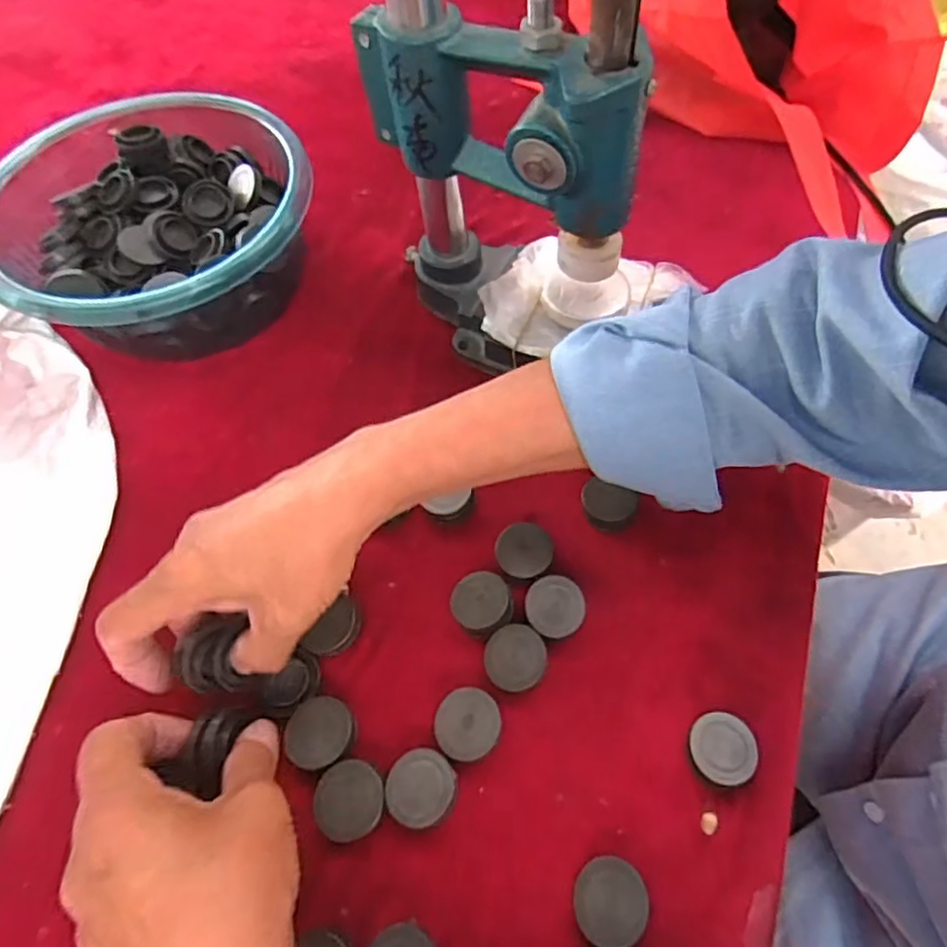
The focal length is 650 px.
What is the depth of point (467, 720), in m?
0.326
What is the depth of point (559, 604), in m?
0.359
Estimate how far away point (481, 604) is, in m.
0.355
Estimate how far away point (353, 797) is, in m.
0.309
